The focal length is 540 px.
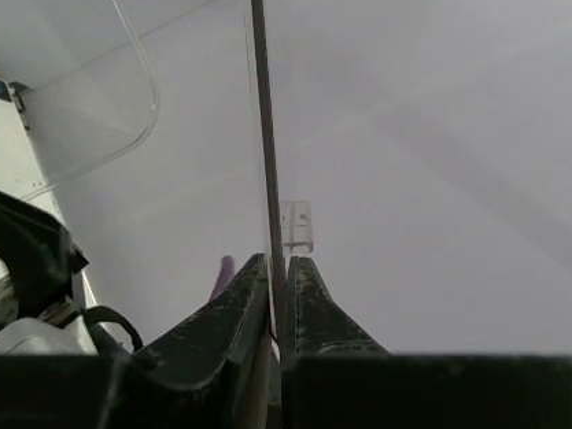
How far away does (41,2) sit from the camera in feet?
2.172

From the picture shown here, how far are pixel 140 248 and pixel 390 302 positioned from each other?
38.6cm

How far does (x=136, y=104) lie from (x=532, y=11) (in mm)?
592

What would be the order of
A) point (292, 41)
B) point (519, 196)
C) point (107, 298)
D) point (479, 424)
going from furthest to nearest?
point (107, 298)
point (292, 41)
point (519, 196)
point (479, 424)

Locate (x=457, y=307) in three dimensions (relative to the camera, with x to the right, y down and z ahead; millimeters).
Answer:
(241, 131, 750)

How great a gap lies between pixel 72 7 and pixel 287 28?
29.4cm

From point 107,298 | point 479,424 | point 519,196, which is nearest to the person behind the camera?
point 479,424

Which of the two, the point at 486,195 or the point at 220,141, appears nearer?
the point at 486,195

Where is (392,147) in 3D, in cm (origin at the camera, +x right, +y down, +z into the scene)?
(15.3, -9.6, 76.4)

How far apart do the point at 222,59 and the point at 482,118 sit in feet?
1.269

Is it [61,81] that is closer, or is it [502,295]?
[502,295]

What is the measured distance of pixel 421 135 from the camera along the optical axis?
0.757m

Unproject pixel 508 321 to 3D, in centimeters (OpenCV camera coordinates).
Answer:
(30.8, 14.8, 73.7)

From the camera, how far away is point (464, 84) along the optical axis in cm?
74.5

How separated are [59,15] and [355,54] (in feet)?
1.322

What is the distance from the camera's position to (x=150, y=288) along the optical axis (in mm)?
835

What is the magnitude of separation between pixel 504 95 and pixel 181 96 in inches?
18.46

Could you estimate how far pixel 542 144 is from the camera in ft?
2.382

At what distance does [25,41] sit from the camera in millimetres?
728

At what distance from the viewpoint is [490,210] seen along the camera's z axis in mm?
740

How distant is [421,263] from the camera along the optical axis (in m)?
0.759

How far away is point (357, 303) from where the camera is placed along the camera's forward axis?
776 millimetres

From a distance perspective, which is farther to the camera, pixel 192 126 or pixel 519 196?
pixel 192 126
